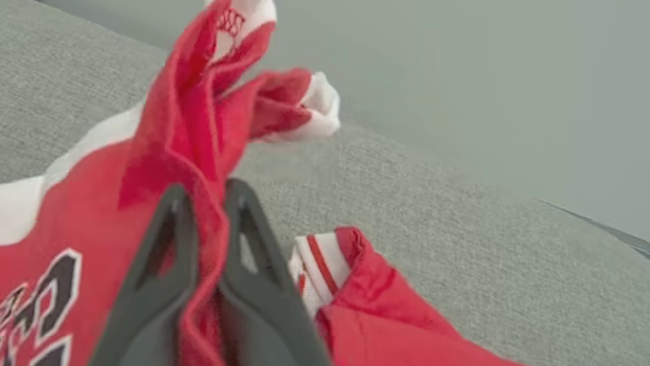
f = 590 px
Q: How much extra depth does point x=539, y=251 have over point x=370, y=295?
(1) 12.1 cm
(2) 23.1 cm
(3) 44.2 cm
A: 1
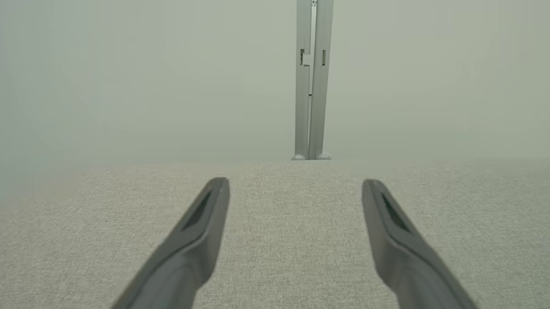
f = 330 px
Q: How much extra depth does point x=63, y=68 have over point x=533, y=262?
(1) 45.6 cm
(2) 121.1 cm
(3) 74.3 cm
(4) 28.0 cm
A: 1
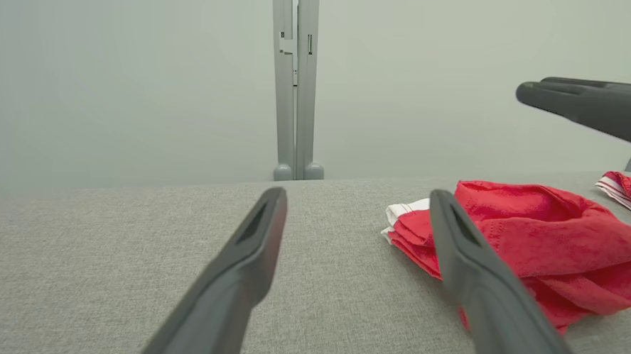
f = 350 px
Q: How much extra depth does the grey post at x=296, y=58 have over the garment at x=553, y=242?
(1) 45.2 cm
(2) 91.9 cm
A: 1
